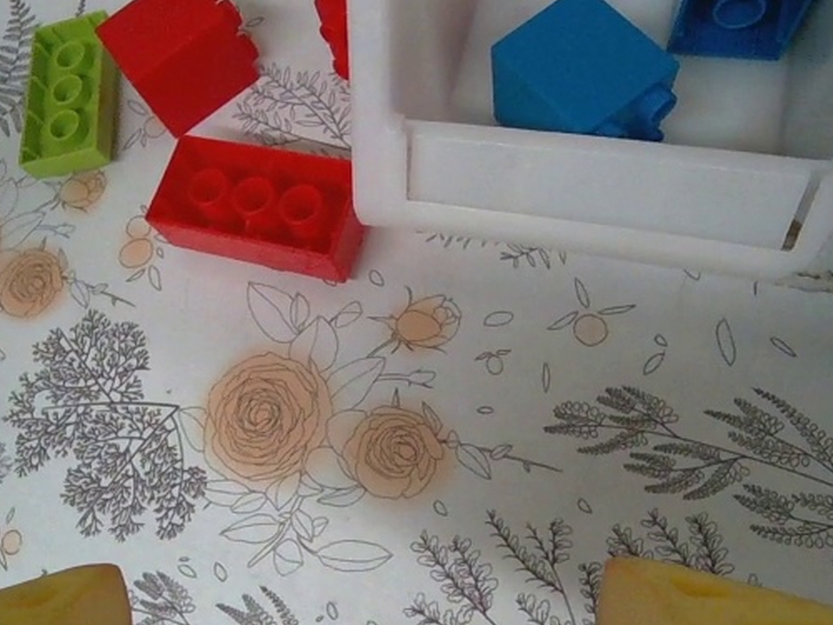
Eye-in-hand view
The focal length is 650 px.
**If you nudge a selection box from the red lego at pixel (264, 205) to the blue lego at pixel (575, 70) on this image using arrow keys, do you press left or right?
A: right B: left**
A

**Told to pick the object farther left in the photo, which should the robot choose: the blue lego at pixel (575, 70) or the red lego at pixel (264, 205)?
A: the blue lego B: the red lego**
B

